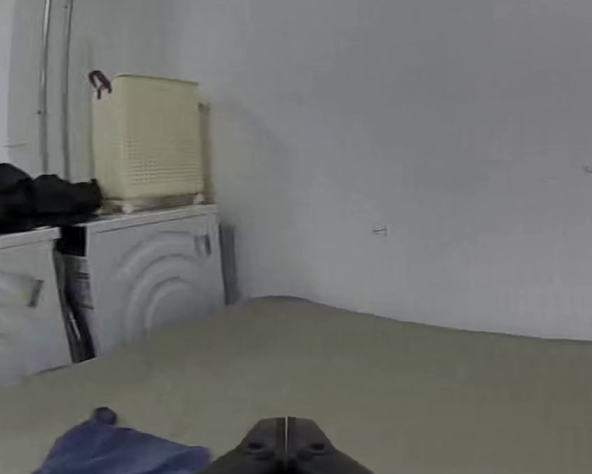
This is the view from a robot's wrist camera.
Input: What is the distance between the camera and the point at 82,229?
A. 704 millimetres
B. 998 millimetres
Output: B
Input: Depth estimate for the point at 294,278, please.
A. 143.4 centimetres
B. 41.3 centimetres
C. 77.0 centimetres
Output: A
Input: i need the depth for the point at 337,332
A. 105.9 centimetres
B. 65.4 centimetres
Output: A
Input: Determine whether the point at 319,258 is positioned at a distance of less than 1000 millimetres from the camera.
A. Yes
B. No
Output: B
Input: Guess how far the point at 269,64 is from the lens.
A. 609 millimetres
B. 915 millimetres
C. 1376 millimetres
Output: C
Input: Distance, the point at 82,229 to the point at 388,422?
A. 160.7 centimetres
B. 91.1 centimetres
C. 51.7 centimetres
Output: B
